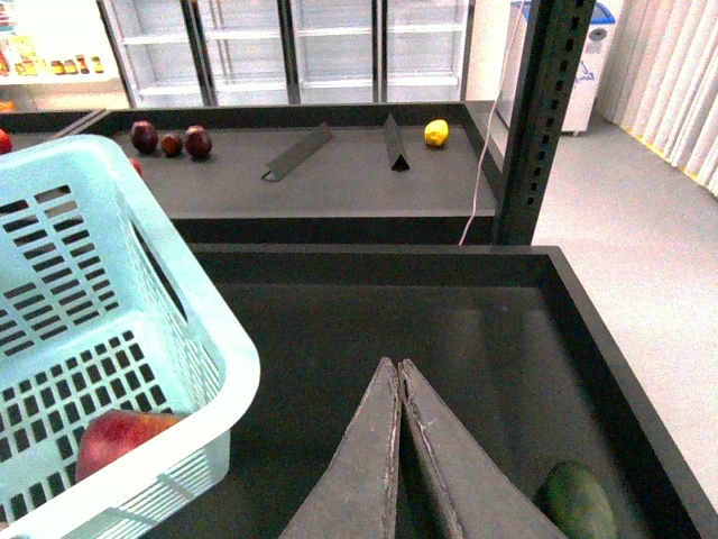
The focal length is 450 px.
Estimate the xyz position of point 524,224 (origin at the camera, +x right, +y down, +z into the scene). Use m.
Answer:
(0.280, -0.086, 0.757)

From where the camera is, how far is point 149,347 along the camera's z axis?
1.481ft

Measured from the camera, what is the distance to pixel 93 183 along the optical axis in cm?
36.4

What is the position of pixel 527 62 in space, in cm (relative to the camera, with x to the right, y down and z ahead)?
(23.0, -29.1, 60.6)

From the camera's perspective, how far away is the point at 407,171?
1130mm

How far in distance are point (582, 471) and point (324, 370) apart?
32.7cm

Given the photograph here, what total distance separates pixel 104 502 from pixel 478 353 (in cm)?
54.0

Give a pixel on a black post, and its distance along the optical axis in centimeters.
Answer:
(546, 112), 62.8 centimeters

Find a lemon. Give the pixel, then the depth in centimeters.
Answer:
[436,133], 123.8 centimeters

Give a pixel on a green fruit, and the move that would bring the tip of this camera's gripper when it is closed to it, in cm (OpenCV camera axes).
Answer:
(580, 500), offset (20.3, 19.2, 32.2)

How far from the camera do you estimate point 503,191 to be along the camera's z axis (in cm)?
74.7

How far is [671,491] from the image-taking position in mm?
411

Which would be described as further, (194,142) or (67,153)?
(194,142)

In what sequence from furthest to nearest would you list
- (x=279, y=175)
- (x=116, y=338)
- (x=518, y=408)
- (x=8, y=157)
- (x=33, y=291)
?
(x=279, y=175) → (x=518, y=408) → (x=116, y=338) → (x=33, y=291) → (x=8, y=157)

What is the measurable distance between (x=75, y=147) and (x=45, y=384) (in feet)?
0.75

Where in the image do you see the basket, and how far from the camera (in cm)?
[135, 326], 46.5 cm

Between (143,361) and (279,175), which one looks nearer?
(143,361)

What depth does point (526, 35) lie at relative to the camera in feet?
1.99

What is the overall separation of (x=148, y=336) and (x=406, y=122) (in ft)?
3.82

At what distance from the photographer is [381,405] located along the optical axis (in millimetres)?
80

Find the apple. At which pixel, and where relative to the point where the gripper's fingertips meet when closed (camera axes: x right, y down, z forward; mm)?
(118, 440), offset (-184, 98, 223)

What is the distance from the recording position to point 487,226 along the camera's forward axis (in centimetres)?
81.6

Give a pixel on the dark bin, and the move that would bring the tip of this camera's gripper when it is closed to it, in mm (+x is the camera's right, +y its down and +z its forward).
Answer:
(625, 372), offset (308, 93, 426)
